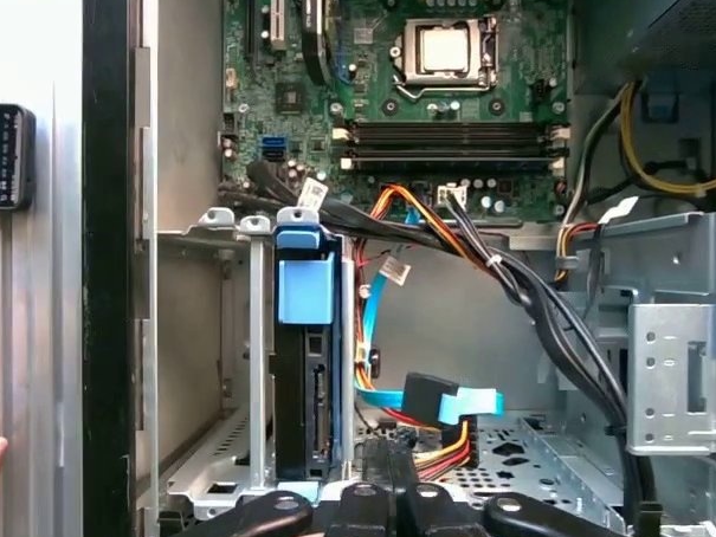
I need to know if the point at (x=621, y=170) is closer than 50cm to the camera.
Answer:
Yes.
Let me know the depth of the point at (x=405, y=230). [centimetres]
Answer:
27.3cm.
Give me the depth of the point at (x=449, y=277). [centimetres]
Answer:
35.0cm.
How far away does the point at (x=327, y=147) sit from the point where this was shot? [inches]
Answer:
13.1in.
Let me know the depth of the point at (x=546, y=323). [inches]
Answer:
9.4in.
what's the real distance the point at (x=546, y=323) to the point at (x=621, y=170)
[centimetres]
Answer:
16.7cm.
